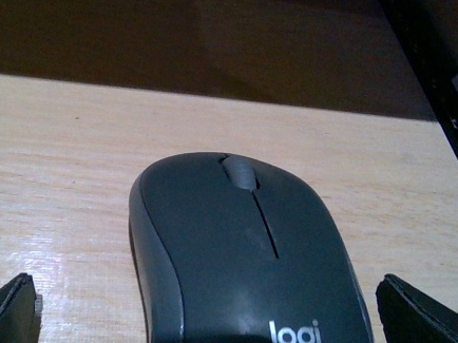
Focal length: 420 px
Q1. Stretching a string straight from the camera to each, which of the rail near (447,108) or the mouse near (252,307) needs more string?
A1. The rail

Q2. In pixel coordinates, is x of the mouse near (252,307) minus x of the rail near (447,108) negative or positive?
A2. Negative

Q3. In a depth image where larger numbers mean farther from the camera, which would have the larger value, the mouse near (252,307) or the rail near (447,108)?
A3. The rail

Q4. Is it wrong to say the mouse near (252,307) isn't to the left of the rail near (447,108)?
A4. Yes

